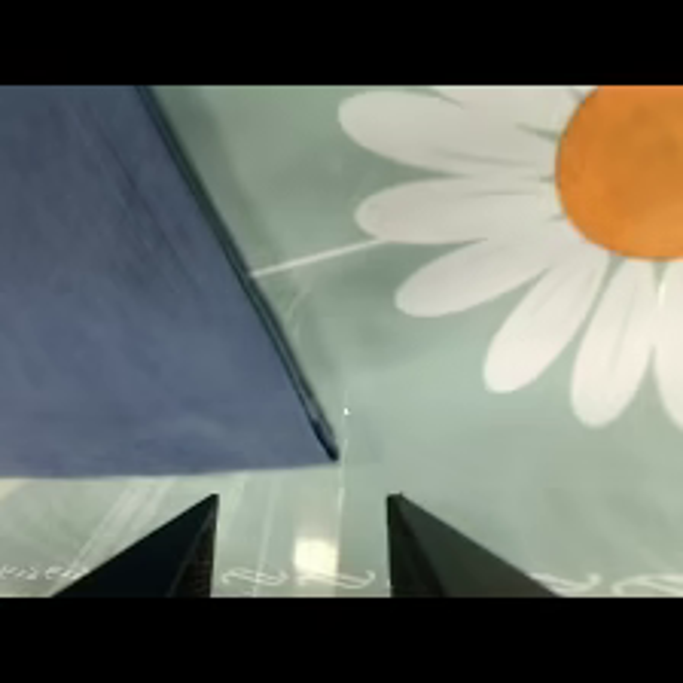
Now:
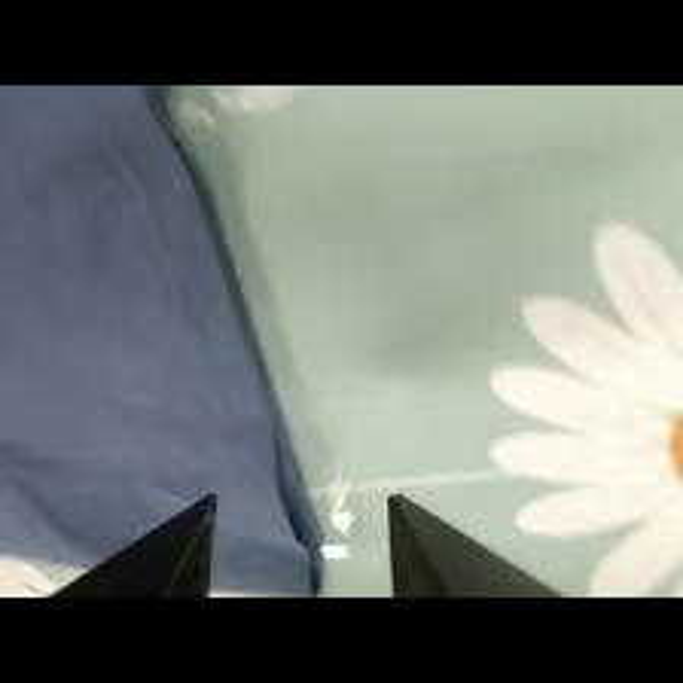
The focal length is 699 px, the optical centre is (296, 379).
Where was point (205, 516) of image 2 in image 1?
on the gripper
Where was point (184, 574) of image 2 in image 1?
on the gripper
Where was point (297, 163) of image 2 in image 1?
out of view
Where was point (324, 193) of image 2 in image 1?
out of view
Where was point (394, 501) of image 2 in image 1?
on the gripper
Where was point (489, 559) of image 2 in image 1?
on the gripper
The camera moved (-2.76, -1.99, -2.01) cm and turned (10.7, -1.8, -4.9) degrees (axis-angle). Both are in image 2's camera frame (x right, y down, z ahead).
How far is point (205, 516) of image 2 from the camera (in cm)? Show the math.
In image 1: it moves with the camera, so can't triangulate
Depth by eye ≈ 17.6 cm
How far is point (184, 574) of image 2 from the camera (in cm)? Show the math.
In image 1: it moves with the camera, so can't triangulate
Depth by eye ≈ 15.7 cm
